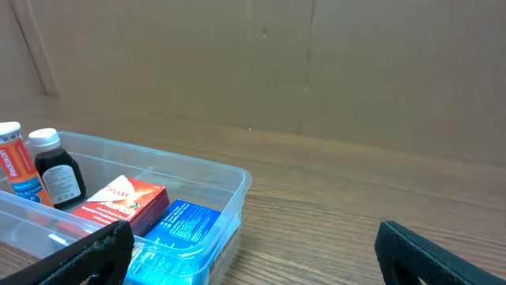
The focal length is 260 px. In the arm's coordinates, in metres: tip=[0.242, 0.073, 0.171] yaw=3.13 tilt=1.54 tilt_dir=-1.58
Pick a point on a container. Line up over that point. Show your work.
Container: at (208, 183)
Going straight down, the gripper lands: below the picture
Offset right in the picture ≈ -0.052 m
Offset up in the picture ≈ 0.194 m
Picture right, in the arm's axes = (cos(yaw), sin(yaw)) = (cos(3.13), sin(3.13)) = (-1.000, 0.012)
Picture up, in the arm's axes = (-sin(yaw), cos(yaw)) = (-0.012, -1.000)
Move = offset right * picture right + offset up * picture up = -0.052 * (-1.000, 0.012) + 0.194 * (-0.012, -1.000) = (0.050, -0.195) m
Goal = tip + move = (0.242, 0.073) + (0.050, -0.195) = (0.292, -0.122) m
Length of the move = sqrt(0.050^2 + (-0.195)^2) = 0.201 m
Lined up before the move (within 0.02 m)? 0.201 >= 0.02, so no
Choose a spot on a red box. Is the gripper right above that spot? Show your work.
Red box: at (130, 200)
Going straight down, the gripper lands: below the picture
Offset right in the picture ≈ -0.131 m
Offset up in the picture ≈ 0.152 m
Picture right, in the arm's axes = (cos(yaw), sin(yaw)) = (cos(3.13), sin(3.13)) = (-1.000, 0.012)
Picture up, in the arm's axes = (-sin(yaw), cos(yaw)) = (-0.012, -1.000)
Move = offset right * picture right + offset up * picture up = -0.131 * (-1.000, 0.012) + 0.152 * (-0.012, -1.000) = (0.129, -0.154) m
Goal = tip + move = (0.242, 0.073) + (0.129, -0.154) = (0.371, -0.081) m
Length of the move = sqrt(0.129^2 + (-0.154)^2) = 0.201 m
Lined up (within 0.02 m)? 0.201 >= 0.02, so no
